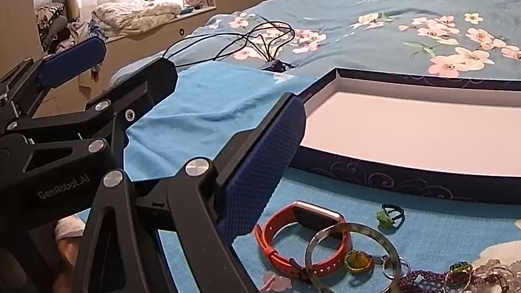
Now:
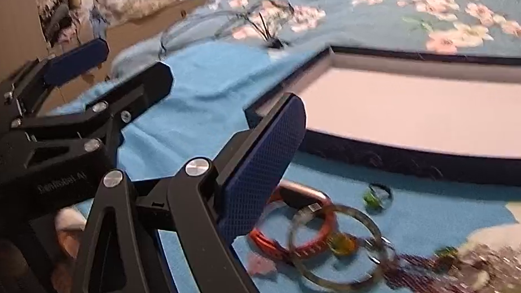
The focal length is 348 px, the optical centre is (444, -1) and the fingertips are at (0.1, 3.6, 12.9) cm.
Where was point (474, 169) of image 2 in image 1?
[483, 188]
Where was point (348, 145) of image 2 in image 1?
[358, 166]
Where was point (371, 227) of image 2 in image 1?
[385, 245]
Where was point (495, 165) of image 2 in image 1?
[503, 185]
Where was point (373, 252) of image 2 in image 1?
[388, 269]
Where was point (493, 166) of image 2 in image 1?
[501, 185]
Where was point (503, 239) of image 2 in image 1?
[514, 254]
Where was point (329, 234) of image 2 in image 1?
[344, 252]
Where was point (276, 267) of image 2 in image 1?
[291, 285]
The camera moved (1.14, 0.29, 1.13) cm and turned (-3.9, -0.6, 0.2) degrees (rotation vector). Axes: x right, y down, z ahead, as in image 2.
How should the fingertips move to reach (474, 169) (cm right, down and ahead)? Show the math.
Same point in image 1: (483, 188)
Lens distortion: too large to triangulate
Depth by eye: about 24.2 cm
Right of the camera: about 2.3 cm
Down from the camera: about 13.0 cm
From the fingertips = (right, down, depth) - fingertips = (2.3, 13.0, 24.2) - (0.1, 3.6, 12.9) = (2.2, 9.4, 11.3) cm
Between the fingers? no
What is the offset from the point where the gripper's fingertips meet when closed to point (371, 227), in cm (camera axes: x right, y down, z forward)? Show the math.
Same point in image 1: (385, 245)
Lens distortion: too large to triangulate
Depth by eye: about 19.4 cm
Right of the camera: about -4.9 cm
Down from the camera: about 15.5 cm
From the fingertips = (right, down, depth) - fingertips = (-4.9, 15.5, 19.4) - (0.1, 3.6, 12.9) = (-5.0, 11.9, 6.5) cm
Between the fingers? no
